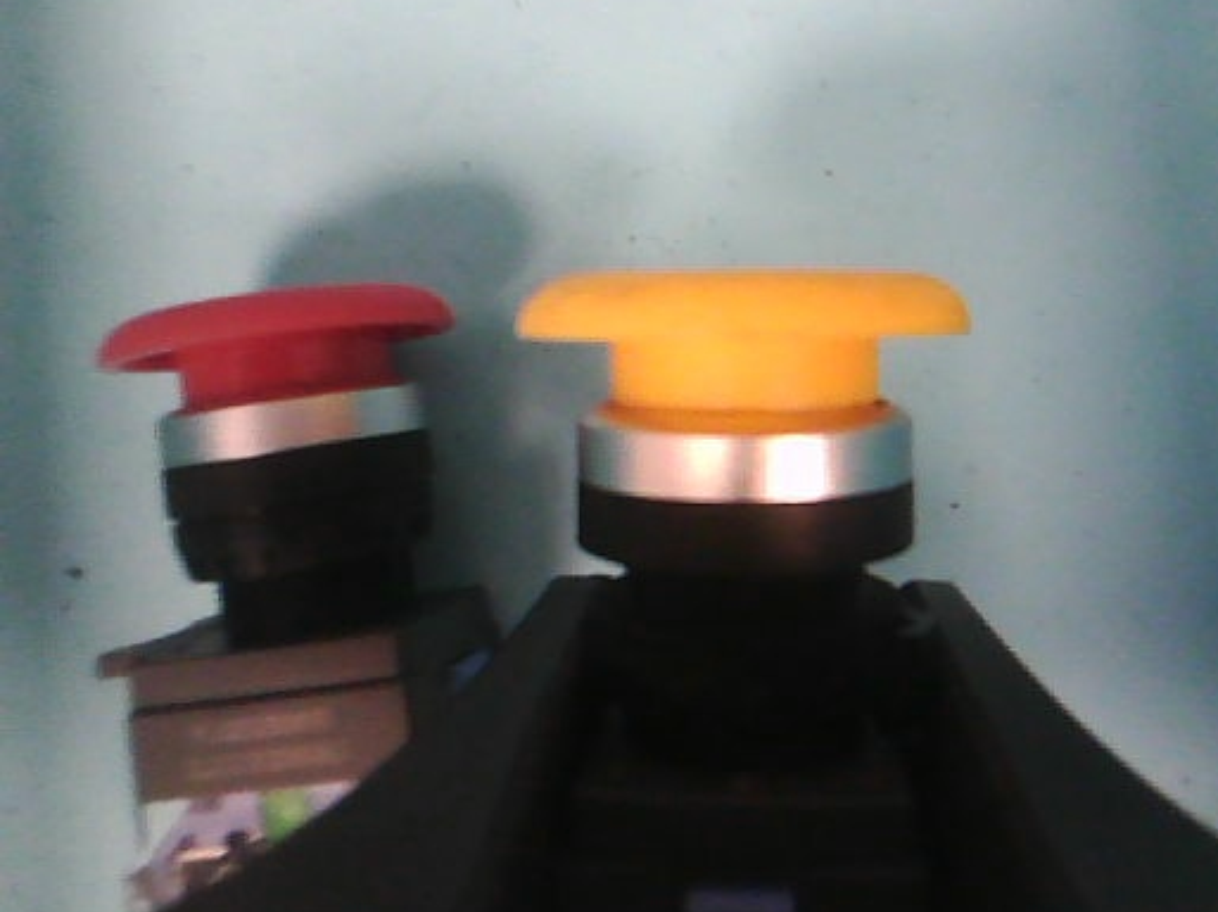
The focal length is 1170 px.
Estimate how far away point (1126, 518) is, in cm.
15.6
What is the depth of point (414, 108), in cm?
17.0
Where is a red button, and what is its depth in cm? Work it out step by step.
Location: (281, 340)
Endpoints: (269, 290), (283, 398)
Span in the image = sqrt((283 - 269)**2 + (398 - 290)**2) = 109 px
Physical span ~ 1.2 cm
Depth = focal length * physical span / span in the image = 1170 * 1.2 / 109 = 12.9 cm
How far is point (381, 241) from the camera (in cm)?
16.8
